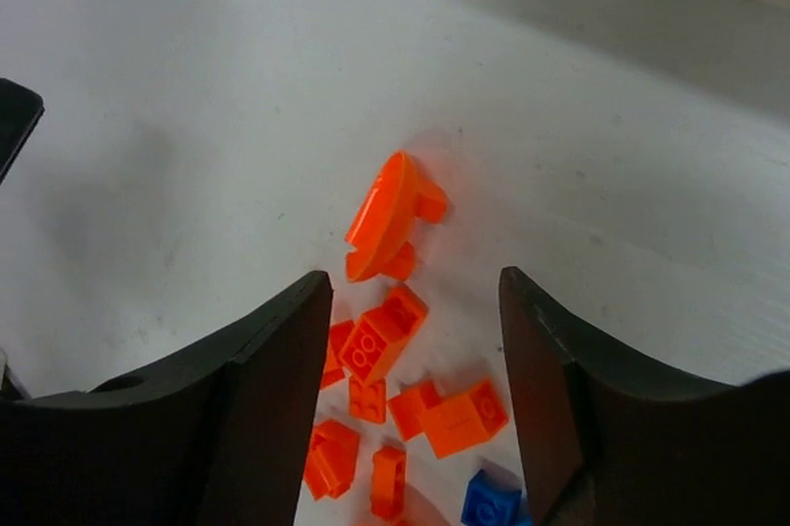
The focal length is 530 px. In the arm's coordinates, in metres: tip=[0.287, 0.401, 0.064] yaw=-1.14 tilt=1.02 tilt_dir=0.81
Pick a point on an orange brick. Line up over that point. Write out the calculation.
Orange brick: at (413, 401)
Going straight down, the gripper lands at: (476, 270)
Error right in the picture ≈ -0.024 m
Error up in the picture ≈ -0.046 m
Picture right, in the arm's axes = (cos(yaw), sin(yaw)) = (cos(-1.14), sin(-1.14)) = (0.418, -0.909)
Picture up, in the arm's axes = (-sin(yaw), cos(yaw)) = (0.909, 0.418)
Move = error right · picture right + error up · picture up = -0.024 · (0.418, -0.909) + (-0.046) · (0.909, 0.418) = (-0.052, 0.003) m
Target = tip + move = (0.287, 0.401) + (-0.052, 0.003) = (0.235, 0.404) m
Distance to move = √((-0.052)² + 0.003²) = 0.052 m
Already lined up (within 0.02 m)? 0.052 ≥ 0.02, so no
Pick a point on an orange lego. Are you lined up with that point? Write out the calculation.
Orange lego: at (401, 194)
Going straight down, the gripper lands at: (476, 270)
Error right in the picture ≈ -0.017 m
Error up in the picture ≈ 0.025 m
Picture right, in the arm's axes = (cos(yaw), sin(yaw)) = (cos(-1.14), sin(-1.14)) = (0.418, -0.909)
Picture up, in the arm's axes = (-sin(yaw), cos(yaw)) = (0.909, 0.418)
Move = error right · picture right + error up · picture up = -0.017 · (0.418, -0.909) + 0.025 · (0.909, 0.418) = (0.016, 0.026) m
Target = tip + move = (0.287, 0.401) + (0.016, 0.026) = (0.303, 0.427) m
Distance to move = √(0.016² + 0.026²) = 0.031 m
Lined up (within 0.02 m)? 0.031 ≥ 0.02, so no
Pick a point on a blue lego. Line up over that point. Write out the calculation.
Blue lego: at (491, 506)
Going straight down, the gripper lands at: (476, 270)
Error right in the picture ≈ 0.005 m
Error up in the picture ≈ -0.077 m
Picture right, in the arm's axes = (cos(yaw), sin(yaw)) = (cos(-1.14), sin(-1.14)) = (0.418, -0.909)
Picture up, in the arm's axes = (-sin(yaw), cos(yaw)) = (0.909, 0.418)
Move = error right · picture right + error up · picture up = 0.005 · (0.418, -0.909) + (-0.077) · (0.909, 0.418) = (-0.068, -0.037) m
Target = tip + move = (0.287, 0.401) + (-0.068, -0.037) = (0.219, 0.364) m
Distance to move = √((-0.068)² + (-0.037)²) = 0.077 m
Already lined up (within 0.02 m)? 0.077 ≥ 0.02, so no
